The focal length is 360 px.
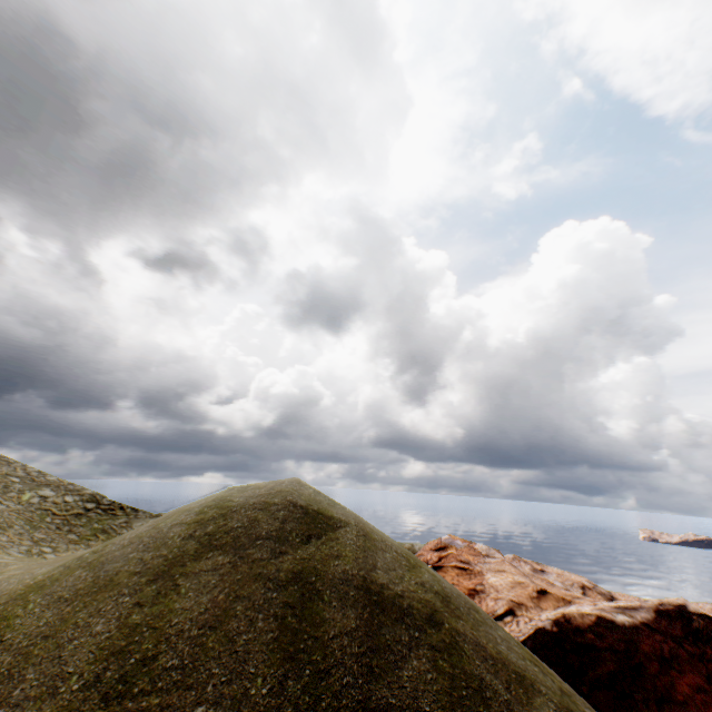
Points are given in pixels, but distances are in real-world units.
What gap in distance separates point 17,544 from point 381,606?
27220 millimetres

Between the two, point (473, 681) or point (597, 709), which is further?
point (597, 709)

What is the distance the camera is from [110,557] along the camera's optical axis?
8.61m

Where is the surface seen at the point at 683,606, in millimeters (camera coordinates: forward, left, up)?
(16203, -14912, -11418)

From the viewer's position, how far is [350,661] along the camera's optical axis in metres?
6.42

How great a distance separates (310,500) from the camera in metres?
11.4

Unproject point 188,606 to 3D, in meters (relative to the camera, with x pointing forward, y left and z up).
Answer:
(7.11, 3.34, -5.01)

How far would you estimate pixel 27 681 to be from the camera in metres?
5.79

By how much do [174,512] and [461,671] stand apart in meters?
9.18

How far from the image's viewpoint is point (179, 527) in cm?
952

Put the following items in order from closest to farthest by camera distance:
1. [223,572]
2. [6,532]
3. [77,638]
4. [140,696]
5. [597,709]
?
[140,696], [77,638], [223,572], [597,709], [6,532]

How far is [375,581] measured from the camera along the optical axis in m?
8.27

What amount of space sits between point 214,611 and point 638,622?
18.1 metres

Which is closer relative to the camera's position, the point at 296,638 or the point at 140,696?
the point at 140,696

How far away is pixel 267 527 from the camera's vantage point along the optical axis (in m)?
9.33

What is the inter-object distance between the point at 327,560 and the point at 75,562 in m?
6.28

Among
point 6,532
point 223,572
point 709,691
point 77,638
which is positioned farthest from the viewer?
point 6,532

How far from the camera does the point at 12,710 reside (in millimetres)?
5391

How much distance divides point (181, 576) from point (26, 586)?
3630mm

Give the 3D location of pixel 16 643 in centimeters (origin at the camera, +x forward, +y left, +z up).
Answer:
(647, 618, -523)

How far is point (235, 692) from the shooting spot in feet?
18.7

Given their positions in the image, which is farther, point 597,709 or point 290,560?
point 597,709

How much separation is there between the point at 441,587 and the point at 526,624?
8.04m
